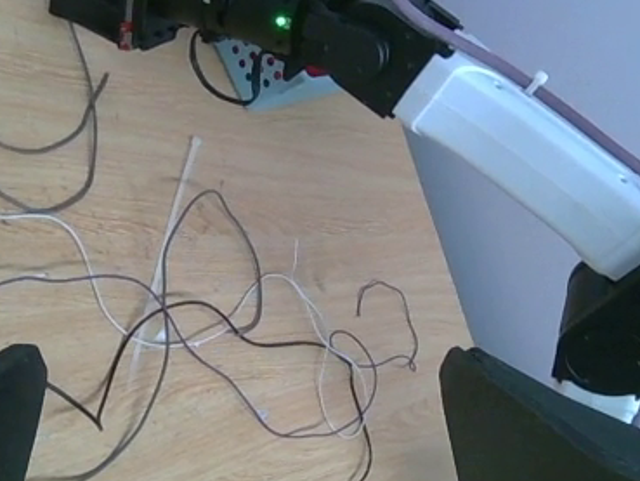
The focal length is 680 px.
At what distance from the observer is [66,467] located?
0.402 m

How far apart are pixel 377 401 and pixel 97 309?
340mm

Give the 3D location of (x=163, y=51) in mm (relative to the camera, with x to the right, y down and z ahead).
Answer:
(-143, -172, 619)

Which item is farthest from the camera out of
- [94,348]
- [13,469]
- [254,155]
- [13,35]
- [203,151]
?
[254,155]

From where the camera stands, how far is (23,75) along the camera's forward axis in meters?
0.481

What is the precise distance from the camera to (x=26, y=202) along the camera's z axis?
446mm

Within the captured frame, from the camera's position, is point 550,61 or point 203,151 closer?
point 203,151

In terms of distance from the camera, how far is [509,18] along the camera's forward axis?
0.961 metres

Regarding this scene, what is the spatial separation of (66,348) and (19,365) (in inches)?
12.94

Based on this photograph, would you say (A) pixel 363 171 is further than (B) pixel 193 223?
Yes

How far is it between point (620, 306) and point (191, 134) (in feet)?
1.219

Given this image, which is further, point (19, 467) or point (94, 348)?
point (94, 348)

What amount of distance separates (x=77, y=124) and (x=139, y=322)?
15.9 centimetres

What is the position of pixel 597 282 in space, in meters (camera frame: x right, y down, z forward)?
(0.176, 0.027, 0.456)

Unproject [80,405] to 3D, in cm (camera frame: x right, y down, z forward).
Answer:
(-15.7, 10.8, 42.5)

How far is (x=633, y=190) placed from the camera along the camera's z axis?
41.7 centimetres

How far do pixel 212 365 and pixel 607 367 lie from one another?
0.282 meters

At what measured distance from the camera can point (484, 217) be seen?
987 mm

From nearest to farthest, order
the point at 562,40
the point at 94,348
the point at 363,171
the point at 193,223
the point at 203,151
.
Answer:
the point at 94,348 → the point at 193,223 → the point at 203,151 → the point at 363,171 → the point at 562,40

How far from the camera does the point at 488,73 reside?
16.24 inches

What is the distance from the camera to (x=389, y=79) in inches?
16.40

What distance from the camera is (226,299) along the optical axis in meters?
0.571

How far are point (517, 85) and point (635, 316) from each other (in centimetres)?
15.6
